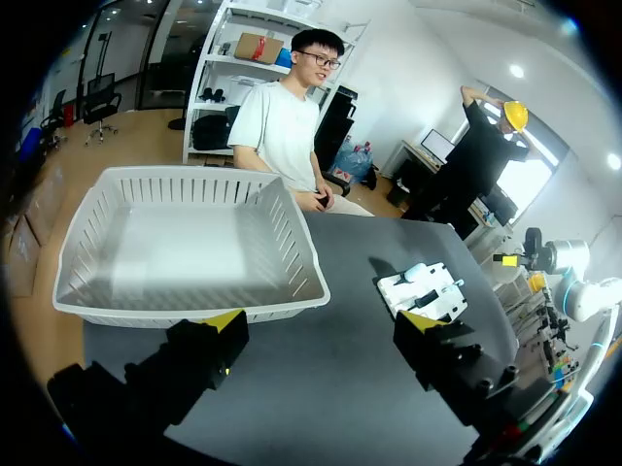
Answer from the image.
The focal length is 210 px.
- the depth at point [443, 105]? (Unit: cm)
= 221.4
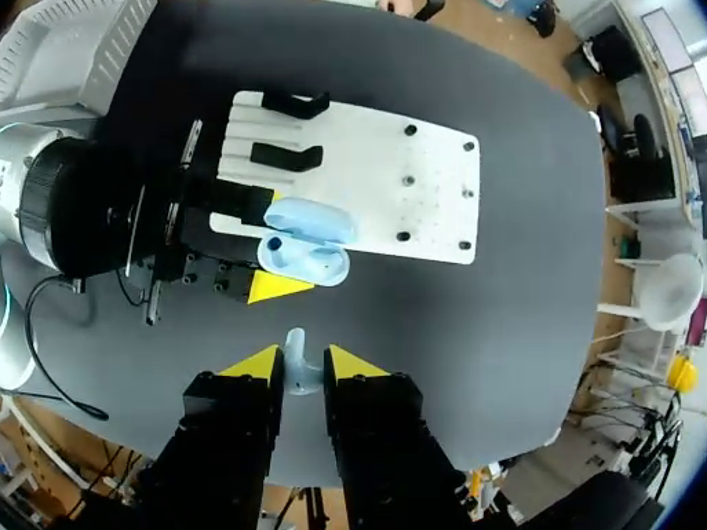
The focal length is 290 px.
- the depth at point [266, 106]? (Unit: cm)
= 25.0
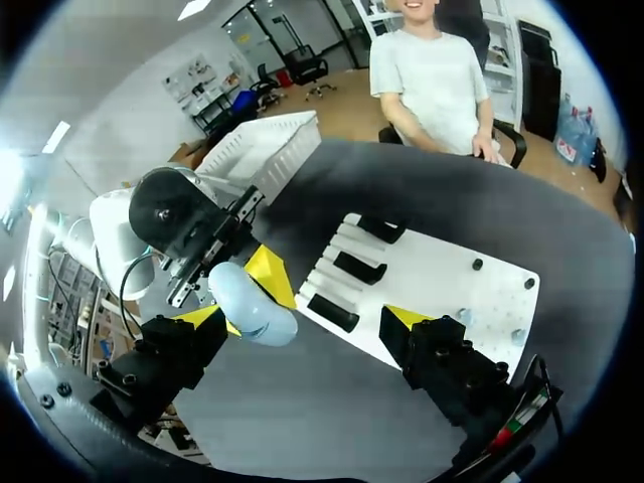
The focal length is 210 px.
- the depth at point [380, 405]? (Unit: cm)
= 16.5
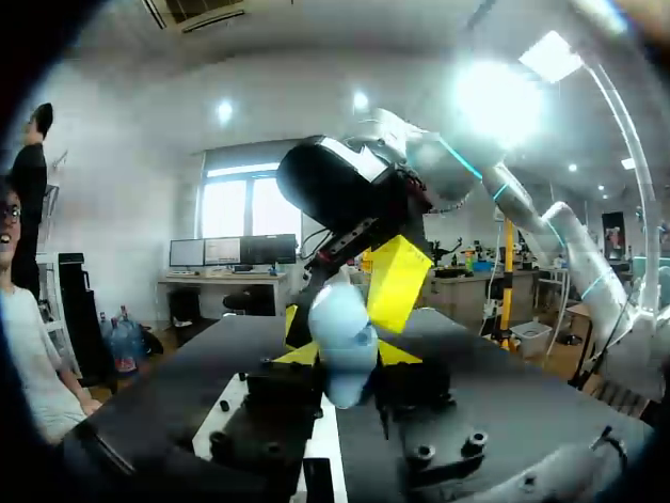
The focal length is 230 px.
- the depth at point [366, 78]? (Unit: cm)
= 175.6
